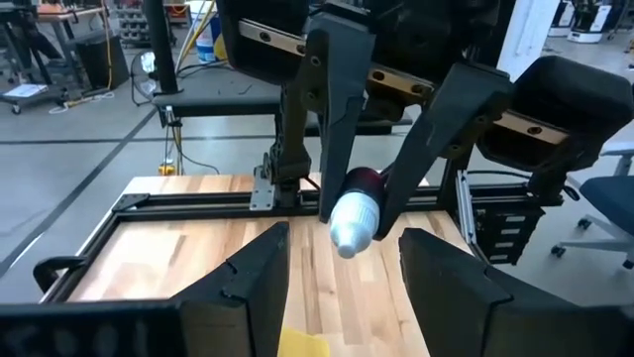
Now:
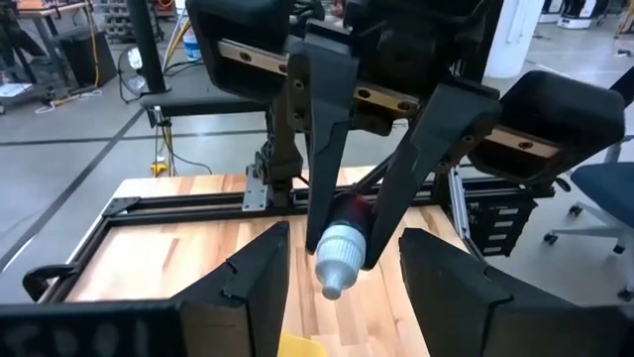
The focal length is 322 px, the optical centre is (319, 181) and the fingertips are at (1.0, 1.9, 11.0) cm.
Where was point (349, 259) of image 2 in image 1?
[364, 222]
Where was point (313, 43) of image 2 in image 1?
[332, 19]
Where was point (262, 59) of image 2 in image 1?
[280, 39]
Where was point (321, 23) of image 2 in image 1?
[340, 4]
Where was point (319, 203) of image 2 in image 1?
[333, 174]
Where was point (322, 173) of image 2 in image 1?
[338, 141]
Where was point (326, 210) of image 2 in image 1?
[340, 183]
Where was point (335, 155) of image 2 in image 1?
[350, 123]
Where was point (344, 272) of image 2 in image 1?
[359, 234]
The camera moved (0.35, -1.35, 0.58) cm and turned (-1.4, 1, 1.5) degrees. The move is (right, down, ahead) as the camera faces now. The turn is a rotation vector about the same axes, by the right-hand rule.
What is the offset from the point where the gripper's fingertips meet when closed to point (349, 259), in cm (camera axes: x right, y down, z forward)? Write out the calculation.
Same point in image 1: (364, 222)
Lens distortion: small
Corrected for the turn = (364, 222) rotated by (1.4, -1, -1.5) degrees = (359, 213)
Disparity in y = 213 - 259 = -46 px
Pixels from centre = 213 - 181 = 32 px
Depth = (focal length · move down - pixels from centre · move ahead) / disparity = (322 · (-1.35) - 32 · 0.58) / (-46) = (-434.7 - 18.56) / (-46) = -453.26 / (-46) = 9.9 cm
Right of the camera = (x - centre x) · depth / focal length = (349 - 319) · 9.9 / 322 = 0.9 cm
Down from the camera = (y - centre y) · depth / focal length = (259 - 181) · 9.9 / 322 = 2.4 cm
From the fingertips = (right, down, depth) - fingertips = (0.9, 2.4, 9.9) - (1.0, 1.9, 11.0) = (-0.1, 0.5, -1.1) cm
Between the fingers? yes
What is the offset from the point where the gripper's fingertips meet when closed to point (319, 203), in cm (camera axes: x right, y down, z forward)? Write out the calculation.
Same point in image 1: (333, 174)
Lens distortion: small
Corrected for the turn = (333, 174) rotated by (1.4, -1, -1.5) degrees = (327, 166)
Disparity in y = 166 - 203 = -37 px
Pixels from centre = 166 - 181 = -15 px
Depth = (focal length · move down - pixels from centre · move ahead) / disparity = (322 · (-1.35) - (-15) · 0.58) / (-37) = (-434.7 - (-8.7)) / (-37) = -426 / (-37) = 11.5 cm
Right of the camera = (x - centre x) · depth / focal length = (319 - 319) · 11.5 / 322 = 0.0 cm
Down from the camera = (y - centre y) · depth / focal length = (203 - 181) · 11.5 / 322 = 0.8 cm
From the fingertips = (right, down, depth) - fingertips = (0.0, 0.8, 11.5) - (1.0, 1.9, 11.0) = (-1.0, -1.1, 0.5) cm
Between the fingers? maybe
